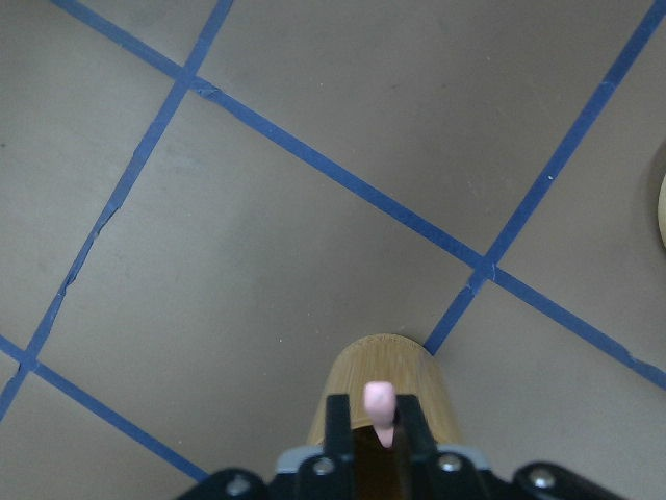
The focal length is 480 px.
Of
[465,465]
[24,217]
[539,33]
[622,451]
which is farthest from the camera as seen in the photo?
[24,217]

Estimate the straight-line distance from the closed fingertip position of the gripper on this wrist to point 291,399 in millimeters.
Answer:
193

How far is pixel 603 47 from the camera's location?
0.977ft

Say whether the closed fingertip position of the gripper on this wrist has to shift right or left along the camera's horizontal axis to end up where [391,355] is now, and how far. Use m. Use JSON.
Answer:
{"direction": "right", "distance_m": 0.022}

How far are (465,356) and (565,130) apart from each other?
159 millimetres

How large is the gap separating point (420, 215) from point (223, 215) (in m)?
0.134

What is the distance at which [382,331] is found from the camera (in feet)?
1.085

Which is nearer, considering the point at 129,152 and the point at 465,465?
the point at 465,465

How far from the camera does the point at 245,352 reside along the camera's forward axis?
1.123ft

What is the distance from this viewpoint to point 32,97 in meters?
0.339

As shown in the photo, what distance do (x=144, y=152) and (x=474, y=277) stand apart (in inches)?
9.46

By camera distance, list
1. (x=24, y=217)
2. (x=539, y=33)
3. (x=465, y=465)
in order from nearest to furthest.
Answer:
(x=465, y=465), (x=539, y=33), (x=24, y=217)

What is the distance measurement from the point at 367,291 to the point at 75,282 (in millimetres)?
211

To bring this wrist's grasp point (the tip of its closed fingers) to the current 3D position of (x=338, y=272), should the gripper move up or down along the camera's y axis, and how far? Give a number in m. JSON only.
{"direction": "up", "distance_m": 0.042}

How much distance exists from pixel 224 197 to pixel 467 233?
0.544 ft

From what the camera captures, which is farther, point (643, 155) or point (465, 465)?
point (643, 155)

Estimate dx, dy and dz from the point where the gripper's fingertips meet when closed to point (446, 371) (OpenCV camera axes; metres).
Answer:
(0.064, 0.025, 0.169)

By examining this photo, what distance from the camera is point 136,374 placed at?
353 mm

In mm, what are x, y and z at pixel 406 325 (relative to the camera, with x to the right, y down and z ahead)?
(48, 51, 329)

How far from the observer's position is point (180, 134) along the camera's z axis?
33.1 cm

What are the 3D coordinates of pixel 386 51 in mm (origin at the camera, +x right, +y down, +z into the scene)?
(33, -128, 311)

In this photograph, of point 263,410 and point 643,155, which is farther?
point 263,410

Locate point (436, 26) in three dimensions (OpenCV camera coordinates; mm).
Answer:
(64, -142, 307)

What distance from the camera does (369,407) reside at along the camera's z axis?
0.152 m

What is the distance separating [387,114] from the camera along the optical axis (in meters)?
0.315

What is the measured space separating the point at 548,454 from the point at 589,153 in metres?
0.202

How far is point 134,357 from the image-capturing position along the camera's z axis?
351 mm
